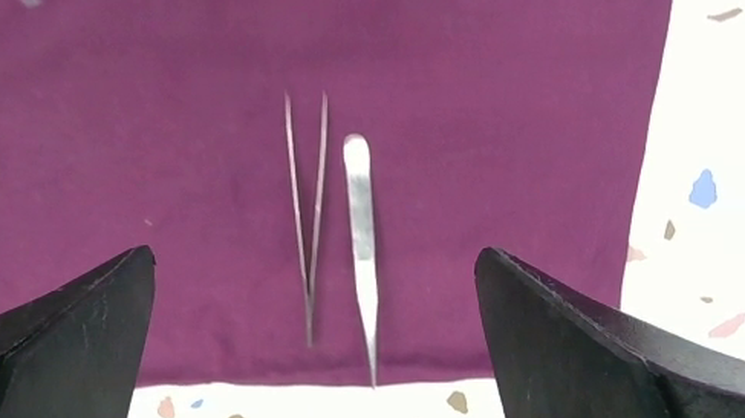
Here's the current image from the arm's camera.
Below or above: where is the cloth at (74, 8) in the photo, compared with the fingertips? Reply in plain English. The cloth at (74, 8) appears above the fingertips in the photo.
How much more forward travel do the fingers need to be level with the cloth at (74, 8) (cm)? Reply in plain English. Around 12.9 cm forward.
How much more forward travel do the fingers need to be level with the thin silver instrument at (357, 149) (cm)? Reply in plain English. Around 10.1 cm forward.
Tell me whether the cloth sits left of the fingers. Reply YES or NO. YES
